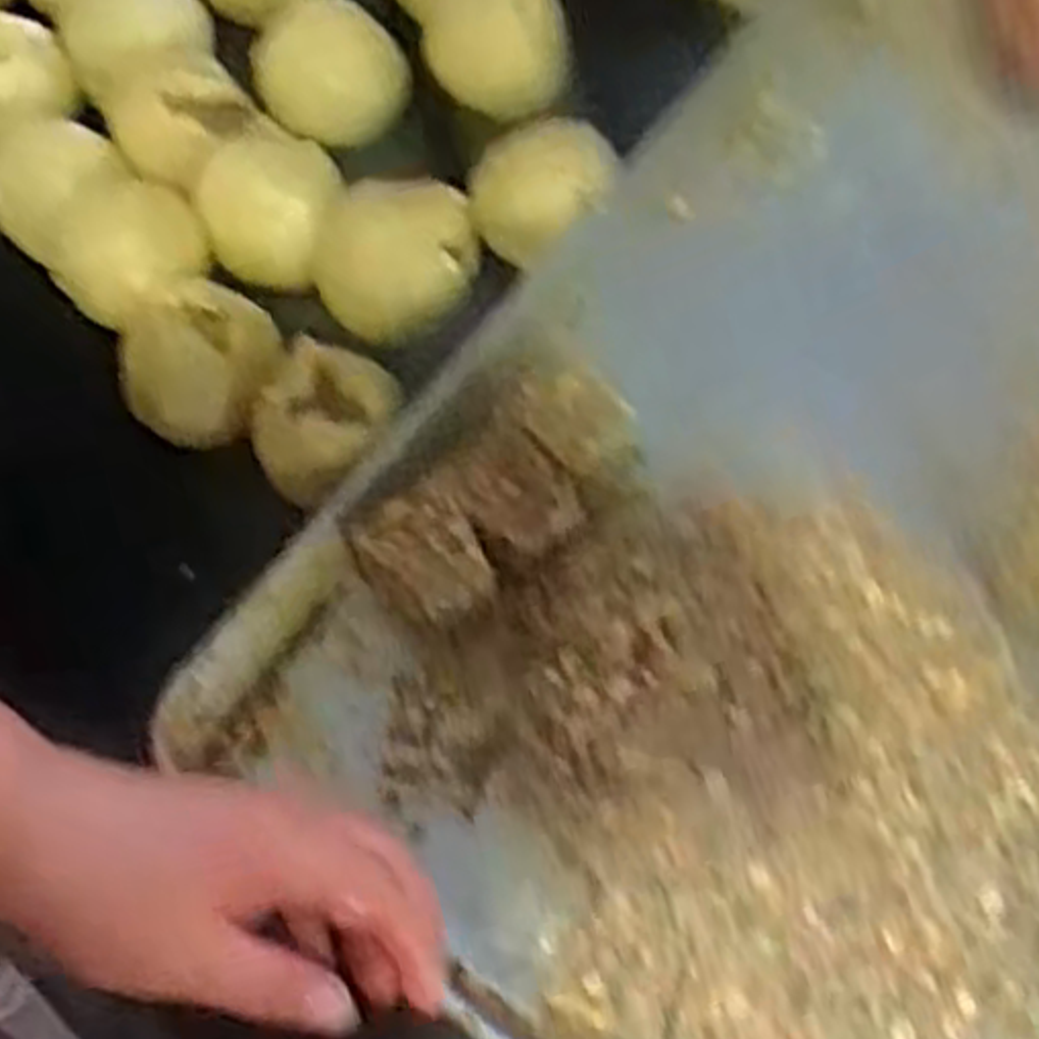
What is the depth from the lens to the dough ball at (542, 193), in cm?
70.1
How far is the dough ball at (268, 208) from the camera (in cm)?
71.4
